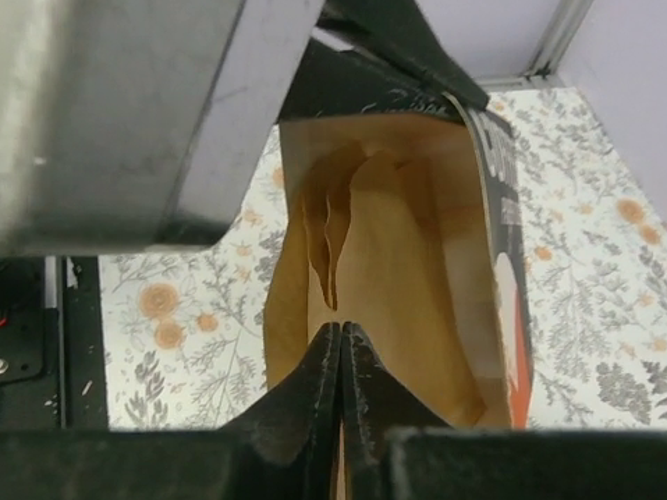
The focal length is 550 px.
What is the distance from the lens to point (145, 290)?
22.28 inches

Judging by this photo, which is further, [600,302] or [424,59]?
[600,302]

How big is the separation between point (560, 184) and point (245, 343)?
46.9cm

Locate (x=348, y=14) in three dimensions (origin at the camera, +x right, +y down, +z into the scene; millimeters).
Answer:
(3, -52, 123)

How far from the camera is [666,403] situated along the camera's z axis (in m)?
0.57

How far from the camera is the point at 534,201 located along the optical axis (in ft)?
2.31

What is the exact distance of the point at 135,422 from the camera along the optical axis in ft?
1.62

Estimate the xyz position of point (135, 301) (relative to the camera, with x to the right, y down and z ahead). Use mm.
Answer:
(-201, 53, 558)

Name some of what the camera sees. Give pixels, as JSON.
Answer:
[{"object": "brown coffee filter", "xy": [288, 294]}]

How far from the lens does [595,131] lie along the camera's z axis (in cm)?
79.5

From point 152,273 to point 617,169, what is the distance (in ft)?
2.08

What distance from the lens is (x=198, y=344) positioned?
0.54 metres

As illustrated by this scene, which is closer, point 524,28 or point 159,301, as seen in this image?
point 159,301

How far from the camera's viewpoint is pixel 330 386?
0.326ft

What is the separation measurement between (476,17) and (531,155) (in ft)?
0.72

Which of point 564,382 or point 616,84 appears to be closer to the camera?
point 564,382

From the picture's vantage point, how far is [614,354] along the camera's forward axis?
1.961 feet

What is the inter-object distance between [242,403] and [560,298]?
37.9 cm
